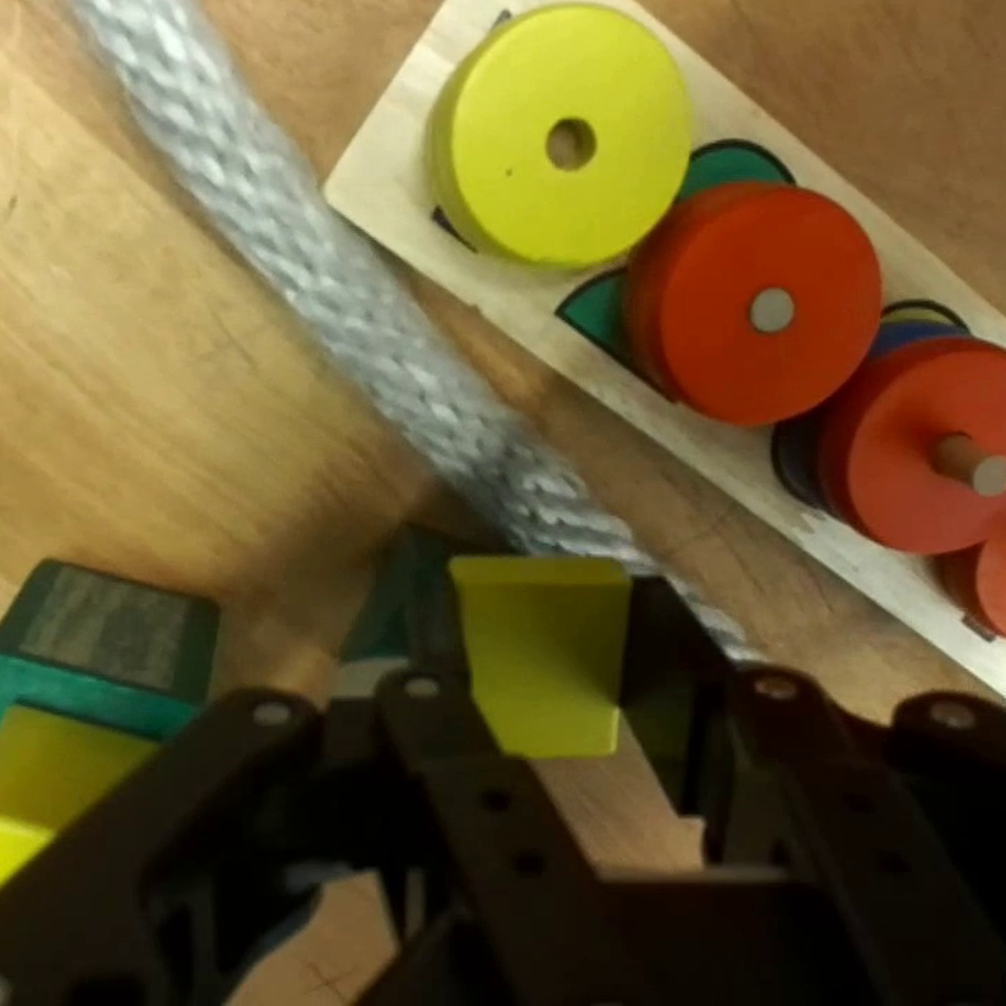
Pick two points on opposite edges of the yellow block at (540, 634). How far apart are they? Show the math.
True size ≈ 3.3 cm
Endpoints: (540, 558), (540, 756)
Size in pixels = 756 − 558 = 198 px
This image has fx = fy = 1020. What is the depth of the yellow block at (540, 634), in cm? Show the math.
Depth = focal length × true size ÷ size in pixels = 1020 × 3.3 ÷ 198 = 17.0 cm
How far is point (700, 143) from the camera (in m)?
0.168
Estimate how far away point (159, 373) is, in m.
0.188
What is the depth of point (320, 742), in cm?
12.1
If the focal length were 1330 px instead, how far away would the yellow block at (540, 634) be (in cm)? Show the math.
Depth = focal length × true size ÷ size in pixels = 1330 × 3.3 ÷ 198 = 22.2 cm
